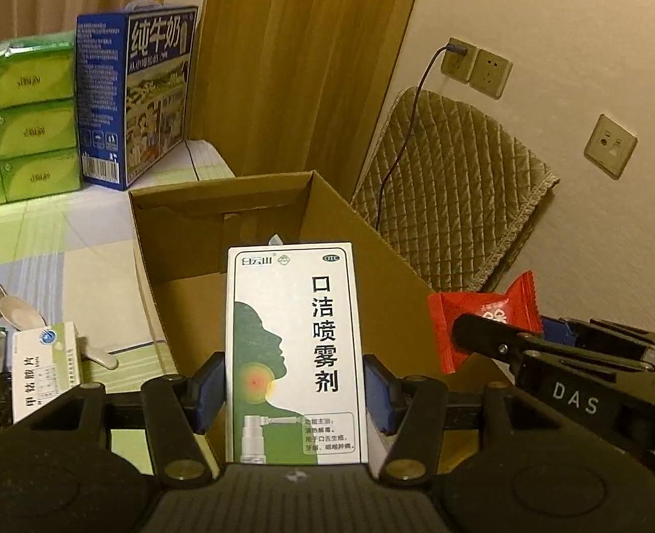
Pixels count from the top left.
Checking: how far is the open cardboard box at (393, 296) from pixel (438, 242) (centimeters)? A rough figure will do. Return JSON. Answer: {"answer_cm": 48}
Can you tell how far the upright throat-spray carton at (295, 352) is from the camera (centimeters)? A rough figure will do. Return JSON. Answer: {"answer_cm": 15}
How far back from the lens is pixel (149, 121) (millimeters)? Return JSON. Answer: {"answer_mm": 532}
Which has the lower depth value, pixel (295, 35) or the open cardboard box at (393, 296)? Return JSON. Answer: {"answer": "open cardboard box at (393, 296)"}
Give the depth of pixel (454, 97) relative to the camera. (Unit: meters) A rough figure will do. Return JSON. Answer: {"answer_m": 0.76}
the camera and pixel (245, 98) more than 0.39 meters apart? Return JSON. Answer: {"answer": true}
